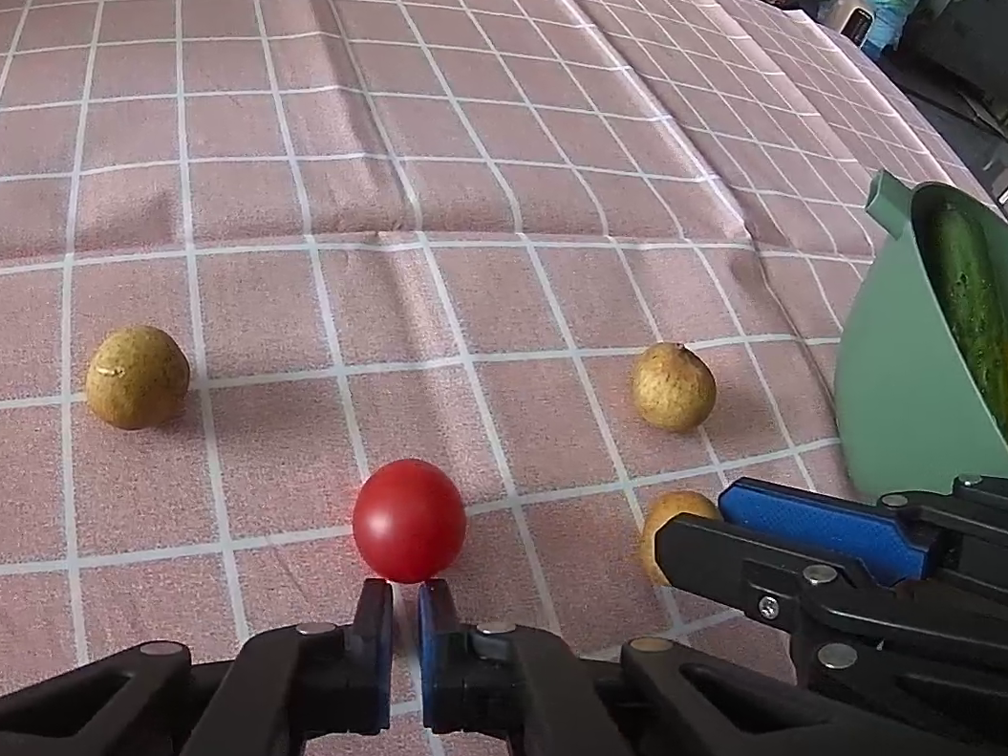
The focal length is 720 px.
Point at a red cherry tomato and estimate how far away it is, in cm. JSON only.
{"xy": [409, 522], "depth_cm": 15.7}
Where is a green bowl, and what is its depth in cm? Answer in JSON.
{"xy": [877, 383], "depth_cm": 19.8}
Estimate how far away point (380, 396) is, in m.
0.199
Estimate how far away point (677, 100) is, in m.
0.345
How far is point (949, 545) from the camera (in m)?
0.133
